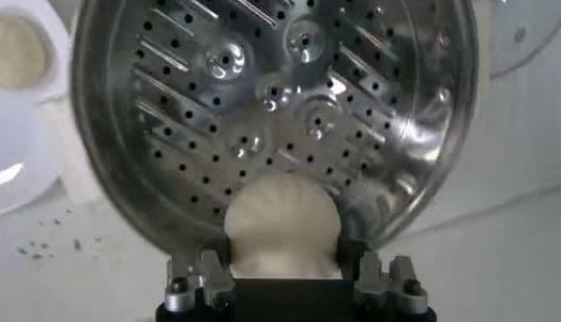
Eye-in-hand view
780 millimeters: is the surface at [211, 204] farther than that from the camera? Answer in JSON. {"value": false}
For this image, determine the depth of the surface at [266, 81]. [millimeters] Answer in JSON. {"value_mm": 309}
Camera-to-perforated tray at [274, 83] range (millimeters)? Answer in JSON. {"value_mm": 311}
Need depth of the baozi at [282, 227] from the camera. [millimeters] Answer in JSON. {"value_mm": 221}
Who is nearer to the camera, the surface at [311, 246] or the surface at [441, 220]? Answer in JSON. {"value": "surface at [311, 246]"}
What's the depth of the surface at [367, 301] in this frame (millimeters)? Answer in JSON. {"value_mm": 143}
